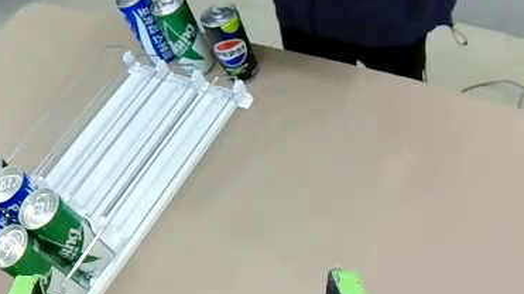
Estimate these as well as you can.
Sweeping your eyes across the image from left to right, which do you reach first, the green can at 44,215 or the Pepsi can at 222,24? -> The green can
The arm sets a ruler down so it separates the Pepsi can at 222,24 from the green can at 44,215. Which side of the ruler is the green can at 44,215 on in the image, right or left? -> Left
